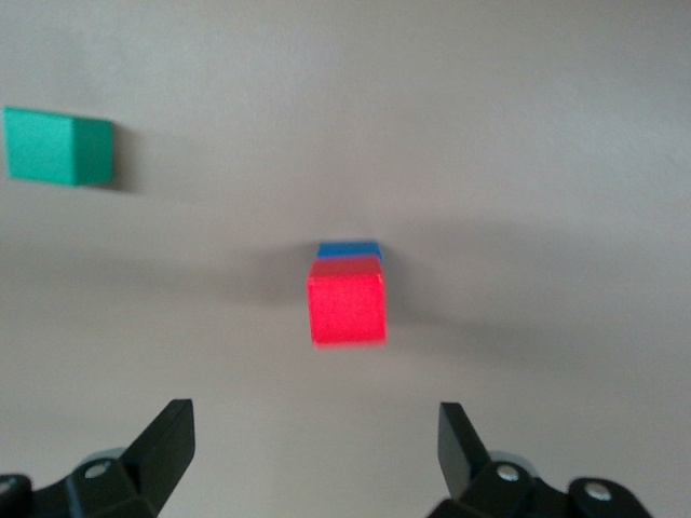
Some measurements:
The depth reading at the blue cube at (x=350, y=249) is 335 mm.
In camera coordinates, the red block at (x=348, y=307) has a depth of 281 mm.
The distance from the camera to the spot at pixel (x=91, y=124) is 311 mm.
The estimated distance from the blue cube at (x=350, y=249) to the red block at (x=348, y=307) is 67 mm.
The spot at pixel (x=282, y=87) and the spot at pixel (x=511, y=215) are 215 mm apart.
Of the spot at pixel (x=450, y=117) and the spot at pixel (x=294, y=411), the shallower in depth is the spot at pixel (x=450, y=117).
